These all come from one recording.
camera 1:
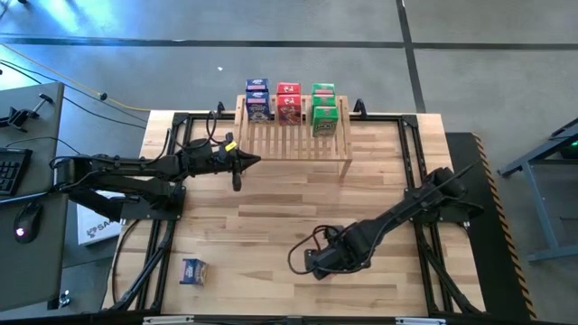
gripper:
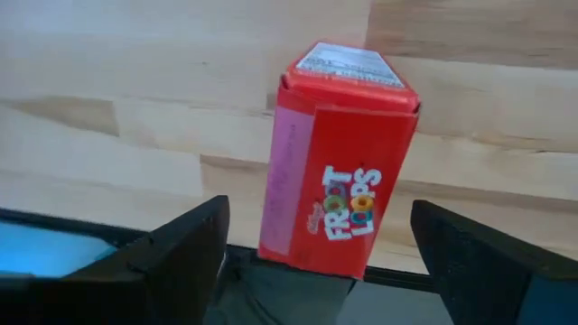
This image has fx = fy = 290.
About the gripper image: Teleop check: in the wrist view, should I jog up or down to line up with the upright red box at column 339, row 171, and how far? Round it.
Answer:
Moving 2cm up aligns it.
